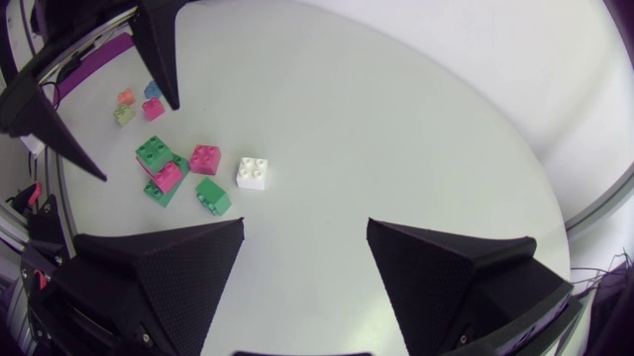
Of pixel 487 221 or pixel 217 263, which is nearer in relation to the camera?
pixel 217 263

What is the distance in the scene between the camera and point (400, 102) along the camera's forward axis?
1.295 feet

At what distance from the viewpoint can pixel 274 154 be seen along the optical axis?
29.0cm

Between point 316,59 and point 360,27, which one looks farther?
point 360,27

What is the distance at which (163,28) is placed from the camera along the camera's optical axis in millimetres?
106

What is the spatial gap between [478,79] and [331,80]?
0.47 m

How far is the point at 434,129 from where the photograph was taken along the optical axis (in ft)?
1.21

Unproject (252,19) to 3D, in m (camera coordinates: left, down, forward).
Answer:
(0.170, -0.442, 0.558)

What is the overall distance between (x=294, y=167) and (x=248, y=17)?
0.57 m

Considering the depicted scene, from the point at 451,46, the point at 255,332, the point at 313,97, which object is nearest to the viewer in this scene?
the point at 255,332

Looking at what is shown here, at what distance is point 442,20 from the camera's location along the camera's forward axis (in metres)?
0.45

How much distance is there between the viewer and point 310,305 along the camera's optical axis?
195 mm

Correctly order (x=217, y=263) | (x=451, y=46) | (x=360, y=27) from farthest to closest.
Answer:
(x=360, y=27) → (x=451, y=46) → (x=217, y=263)

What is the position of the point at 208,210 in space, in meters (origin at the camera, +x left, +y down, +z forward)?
(0.114, 0.050, 0.236)

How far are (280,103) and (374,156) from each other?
16.6cm

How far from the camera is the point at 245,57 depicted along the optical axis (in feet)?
1.37

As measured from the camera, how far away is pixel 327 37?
522mm

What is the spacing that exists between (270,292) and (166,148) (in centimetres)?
18.3

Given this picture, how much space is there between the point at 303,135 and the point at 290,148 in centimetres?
2.9

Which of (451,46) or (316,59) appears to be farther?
(451,46)

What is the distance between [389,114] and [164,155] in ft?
1.13

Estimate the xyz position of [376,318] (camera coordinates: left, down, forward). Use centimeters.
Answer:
(-7.2, 16.1, 19.0)

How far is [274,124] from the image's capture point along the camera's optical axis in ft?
1.05
